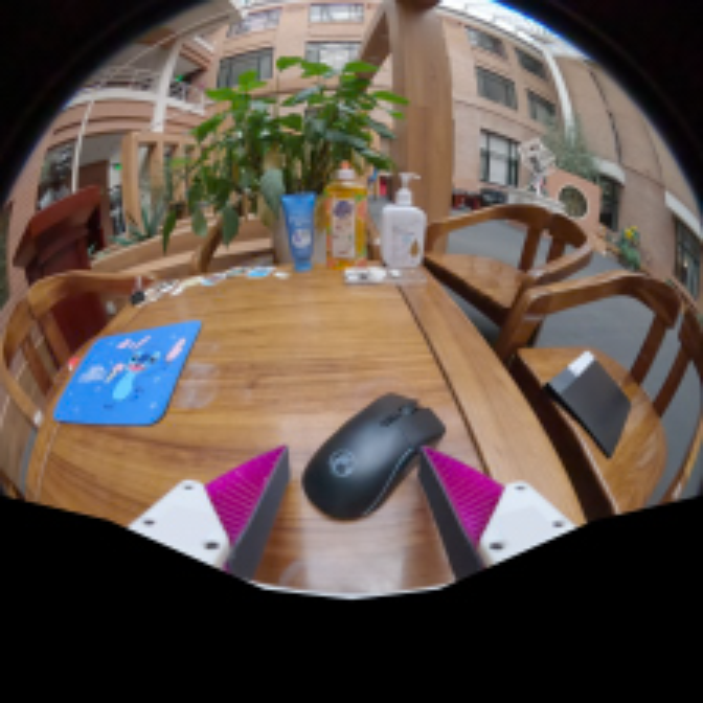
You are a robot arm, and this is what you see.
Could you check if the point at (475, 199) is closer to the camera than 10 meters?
yep
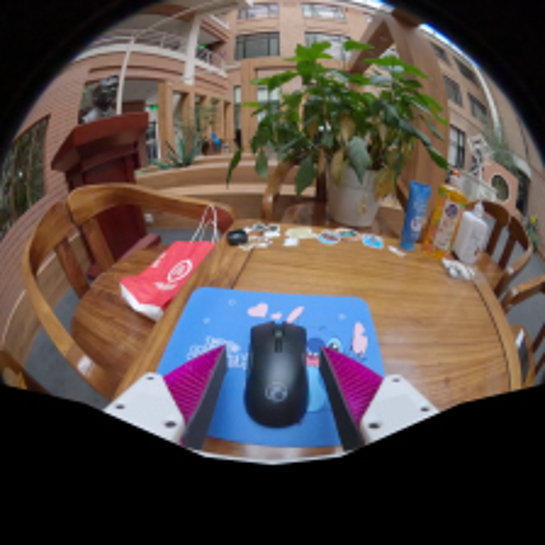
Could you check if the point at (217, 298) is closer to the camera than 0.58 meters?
yep
